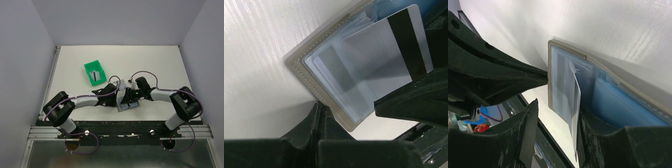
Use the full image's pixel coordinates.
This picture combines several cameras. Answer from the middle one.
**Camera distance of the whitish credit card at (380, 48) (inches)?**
The camera is 5.2 inches from the whitish credit card at (380, 48).

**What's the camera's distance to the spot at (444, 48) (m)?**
I'd say 0.125 meters.

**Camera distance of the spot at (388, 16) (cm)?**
Its depth is about 11.8 centimeters.

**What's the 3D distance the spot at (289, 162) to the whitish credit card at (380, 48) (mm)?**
Somewhere around 114 millimeters.

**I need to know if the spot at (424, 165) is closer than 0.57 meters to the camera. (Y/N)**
Y

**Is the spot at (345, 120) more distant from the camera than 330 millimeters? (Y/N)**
N

